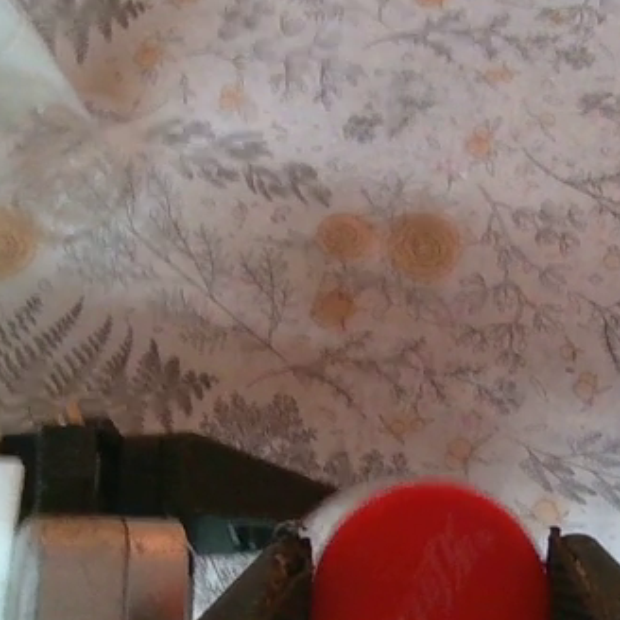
What's the spacing between the jaw tips and the red round plastic cap seen at (426, 607) in centimetres? About 0.6 cm
